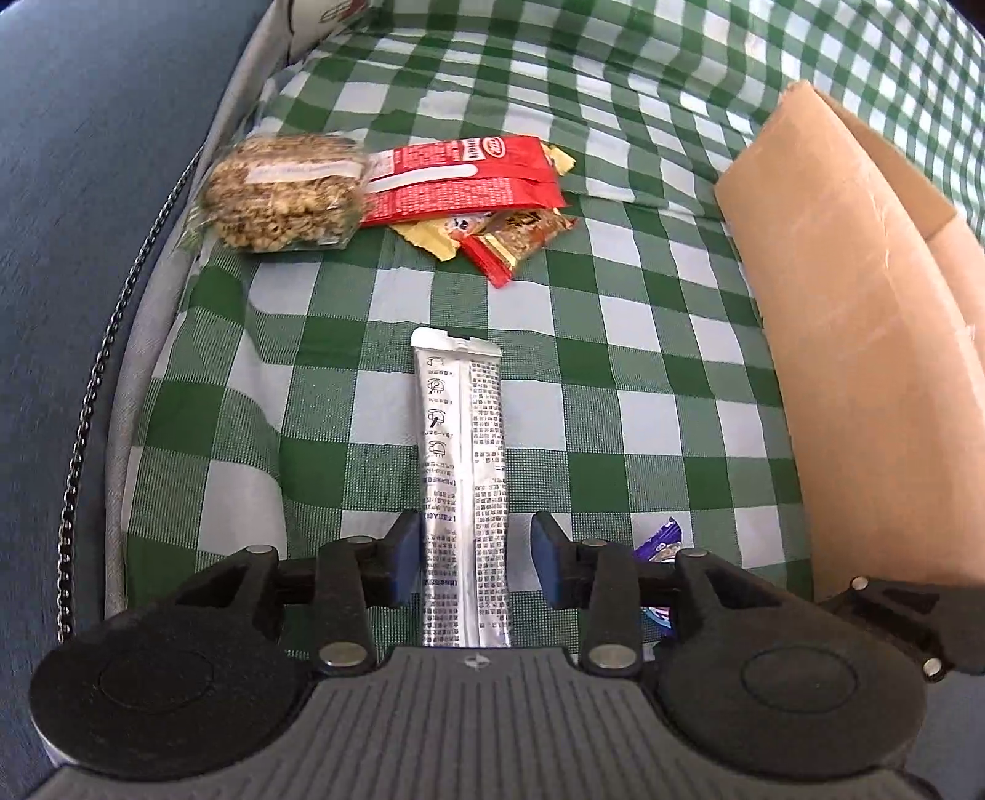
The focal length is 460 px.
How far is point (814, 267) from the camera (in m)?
0.204
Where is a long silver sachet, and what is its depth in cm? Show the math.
Location: (462, 462)
Opposite edges: (422, 488), (506, 485)
Apparent size = sqrt((506 - 422)^2 + (488 - 485)^2) = 84 px
True size ≈ 3.2 cm
Distance from the camera = focal length * true size / apparent size = 460 * 3.2 / 84 = 17.5 cm
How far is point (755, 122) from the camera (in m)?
0.376
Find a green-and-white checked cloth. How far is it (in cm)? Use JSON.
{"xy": [615, 368], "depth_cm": 21.7}
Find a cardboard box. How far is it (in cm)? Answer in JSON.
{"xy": [849, 307], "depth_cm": 18.0}
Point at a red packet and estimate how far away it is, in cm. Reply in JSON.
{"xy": [462, 179], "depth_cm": 21.4}
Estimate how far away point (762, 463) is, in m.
0.214
